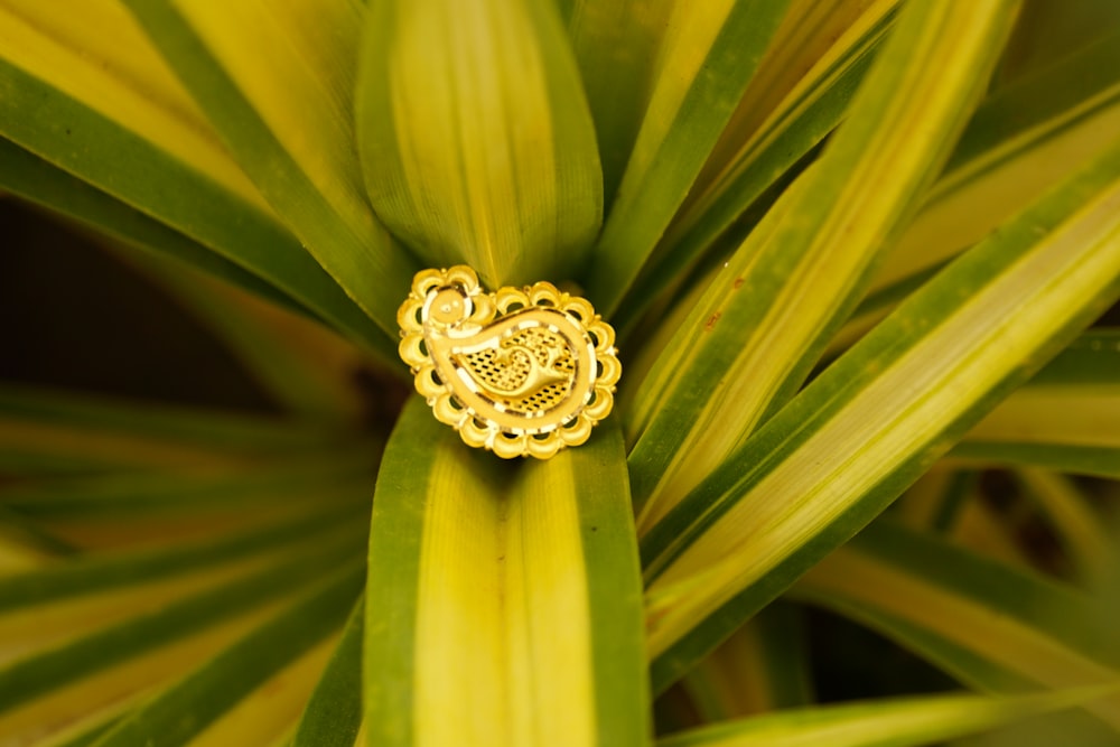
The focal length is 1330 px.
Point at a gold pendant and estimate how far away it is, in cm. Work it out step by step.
Location: (509, 361)
Endpoints: (399, 311), (609, 410)
Size in pixels = sqrt((609 - 399)^2 + (410 - 311)^2) = 232 px
Actual size: about 2.3 cm
Depth = focal length * actual size / size in pixels = 1330 * 2.3 / 232 = 13.2 cm
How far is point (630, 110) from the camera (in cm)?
14.4
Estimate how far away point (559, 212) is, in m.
0.130
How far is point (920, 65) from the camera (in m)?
0.117
